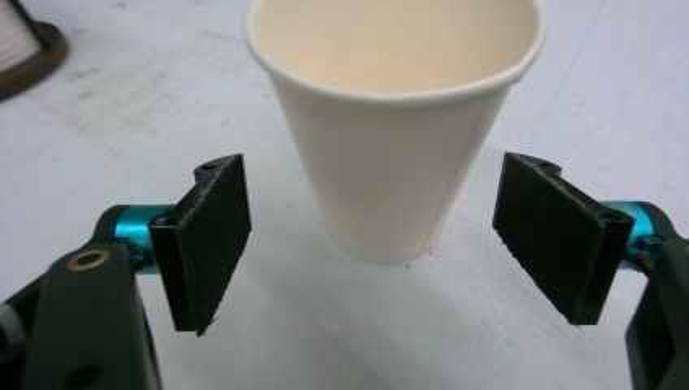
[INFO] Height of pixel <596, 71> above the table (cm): 0.0
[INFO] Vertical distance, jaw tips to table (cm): 3.9
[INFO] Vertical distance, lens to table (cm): 13.2
